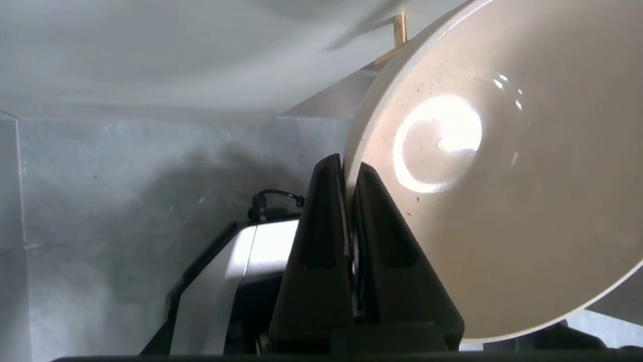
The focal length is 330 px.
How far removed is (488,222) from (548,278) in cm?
3.4

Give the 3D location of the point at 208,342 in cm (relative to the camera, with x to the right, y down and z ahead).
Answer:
(-18.8, 26.3, 54.2)

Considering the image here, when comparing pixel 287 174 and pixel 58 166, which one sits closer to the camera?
pixel 58 166

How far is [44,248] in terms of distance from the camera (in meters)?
0.587

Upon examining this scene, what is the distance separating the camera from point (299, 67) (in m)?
0.324

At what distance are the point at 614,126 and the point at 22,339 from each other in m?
0.856

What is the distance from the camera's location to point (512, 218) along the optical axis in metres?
0.161

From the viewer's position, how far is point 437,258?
16.1 centimetres

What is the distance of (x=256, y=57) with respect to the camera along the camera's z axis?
28.4cm

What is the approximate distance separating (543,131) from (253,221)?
58.4cm

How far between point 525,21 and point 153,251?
73.0 centimetres

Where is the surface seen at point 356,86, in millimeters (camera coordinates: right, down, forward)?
(78, -217, 719)

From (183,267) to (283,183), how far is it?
291 mm

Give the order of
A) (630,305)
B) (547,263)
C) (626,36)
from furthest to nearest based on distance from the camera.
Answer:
1. (630,305)
2. (547,263)
3. (626,36)

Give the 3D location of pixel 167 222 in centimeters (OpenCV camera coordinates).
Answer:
(-32.2, 7.8, 68.1)

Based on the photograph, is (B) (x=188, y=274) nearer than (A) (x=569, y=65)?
No

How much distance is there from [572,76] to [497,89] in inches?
1.09

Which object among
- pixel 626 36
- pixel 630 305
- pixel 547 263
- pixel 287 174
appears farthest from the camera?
pixel 287 174

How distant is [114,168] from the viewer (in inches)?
24.52

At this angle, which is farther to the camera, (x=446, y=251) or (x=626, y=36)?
(x=446, y=251)

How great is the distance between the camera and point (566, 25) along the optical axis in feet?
0.392

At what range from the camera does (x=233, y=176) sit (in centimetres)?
73.2

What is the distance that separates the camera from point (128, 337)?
0.685 m
